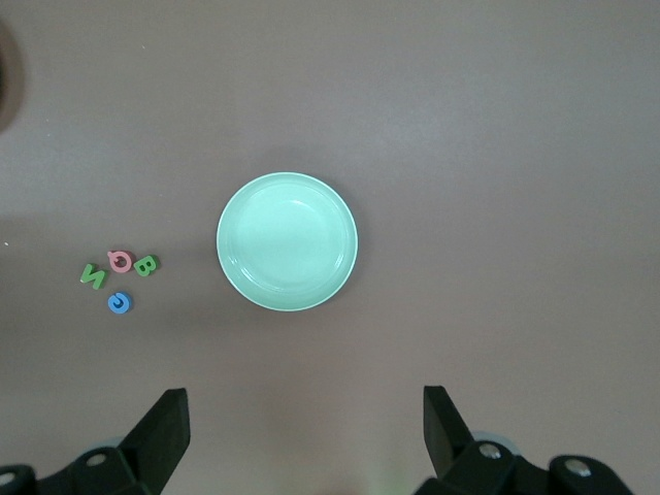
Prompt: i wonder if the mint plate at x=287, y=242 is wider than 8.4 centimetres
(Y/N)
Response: Y

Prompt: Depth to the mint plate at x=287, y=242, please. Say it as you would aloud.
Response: fifty-eight centimetres

